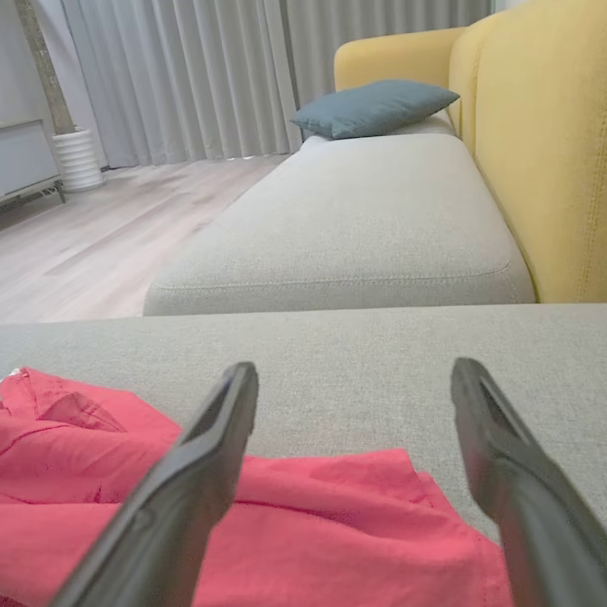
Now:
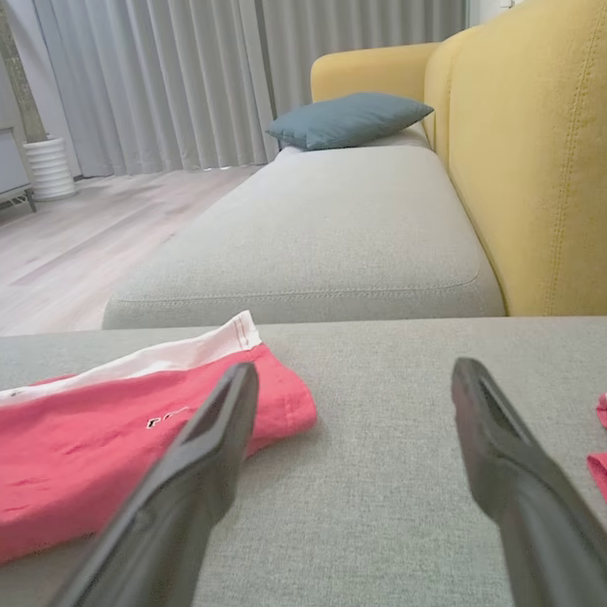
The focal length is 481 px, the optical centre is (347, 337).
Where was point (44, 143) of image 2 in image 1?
[72, 134]
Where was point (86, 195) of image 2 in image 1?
[113, 185]
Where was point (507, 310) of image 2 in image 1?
[538, 296]
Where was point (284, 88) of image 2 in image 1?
[307, 76]
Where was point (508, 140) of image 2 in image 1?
[541, 128]
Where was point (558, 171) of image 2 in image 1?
[593, 159]
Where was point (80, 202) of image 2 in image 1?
[108, 193]
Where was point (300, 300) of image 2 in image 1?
[334, 288]
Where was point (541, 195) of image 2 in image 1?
[574, 183]
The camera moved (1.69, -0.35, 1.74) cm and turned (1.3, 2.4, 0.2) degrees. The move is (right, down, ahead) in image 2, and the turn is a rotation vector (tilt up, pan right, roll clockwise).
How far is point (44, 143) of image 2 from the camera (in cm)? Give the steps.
Same point in image 1: (72, 134)
Lens distortion: small
With the camera's turn undone = (72, 134) rotated by (-1.3, -2.4, -0.2) degrees = (47, 143)
Shift in x = 47 − 44 = 3 px, too small to triangulate
Depth by eye ≈ 300.9 cm
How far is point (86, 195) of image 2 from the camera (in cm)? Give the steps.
Same point in image 1: (113, 185)
Lens distortion: small
With the camera's turn undone = (113, 185) rotated by (-1.3, -2.4, -0.2) degrees = (89, 195)
Shift in x = 89 − 86 = 3 px, too small to triangulate
Depth by eye ≈ 325.2 cm
